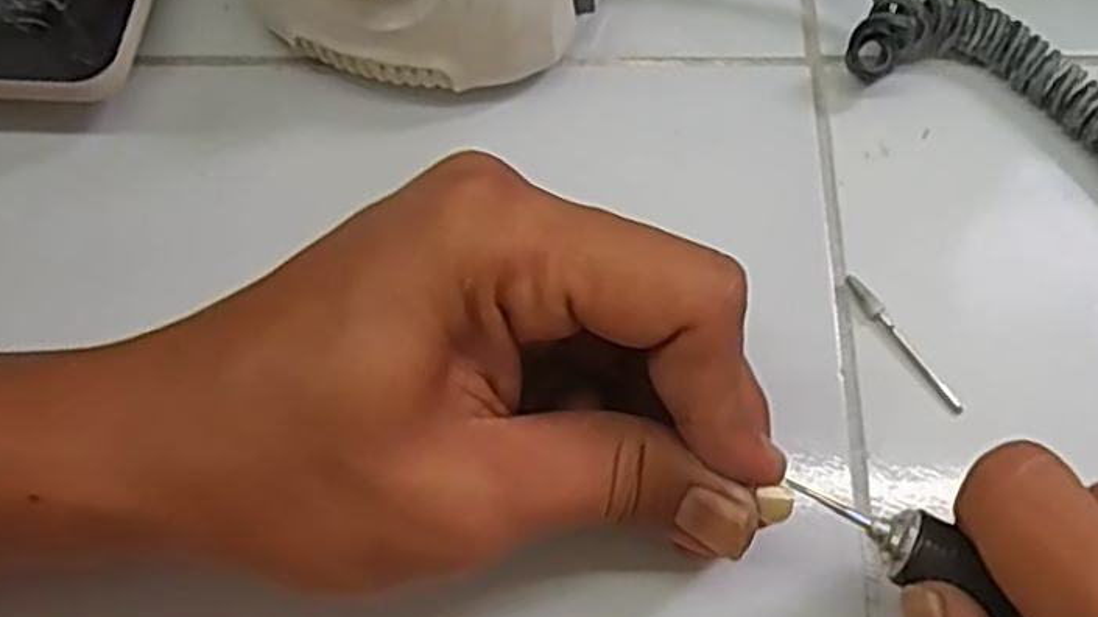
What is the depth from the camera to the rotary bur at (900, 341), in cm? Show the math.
Edge pixels: (845, 275), (961, 414)
True size across the line of sight ~ 4.8 cm
Size in pixels = sqrt((961 - 845)**2 + (414 - 275)**2) = 181 px
Focal length ~ 990 px
Distance = focal length * true size / size in pixels = 990 * 4.8 / 181 = 26.3 cm
